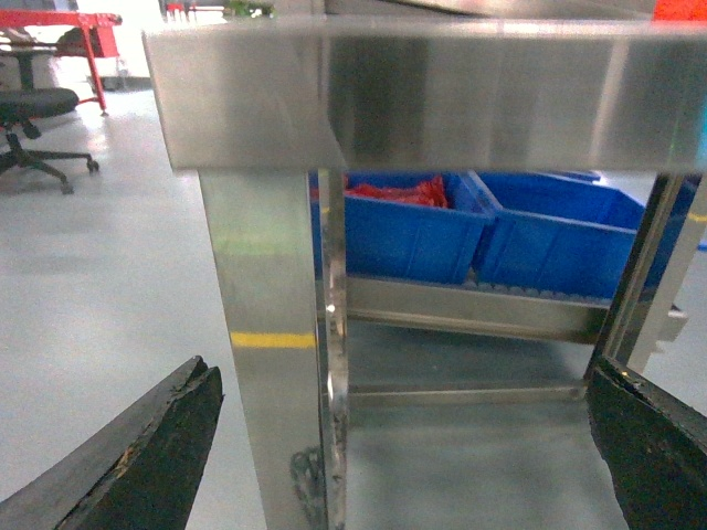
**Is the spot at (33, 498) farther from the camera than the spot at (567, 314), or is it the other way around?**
spot at (567, 314)

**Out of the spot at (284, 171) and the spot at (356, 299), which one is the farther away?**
spot at (356, 299)

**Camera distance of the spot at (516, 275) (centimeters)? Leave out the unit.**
95.9

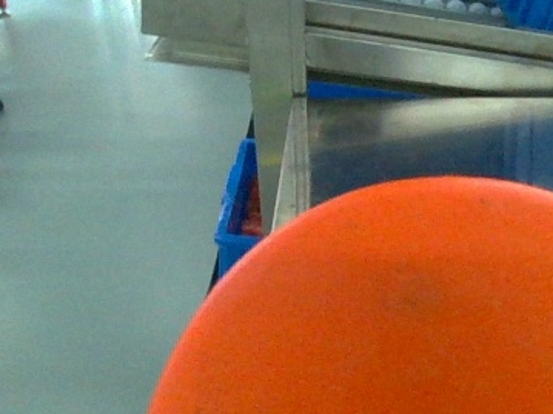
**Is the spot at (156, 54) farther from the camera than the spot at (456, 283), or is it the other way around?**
spot at (156, 54)

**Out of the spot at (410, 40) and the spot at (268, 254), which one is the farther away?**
spot at (410, 40)

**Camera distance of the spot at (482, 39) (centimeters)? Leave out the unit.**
74.1

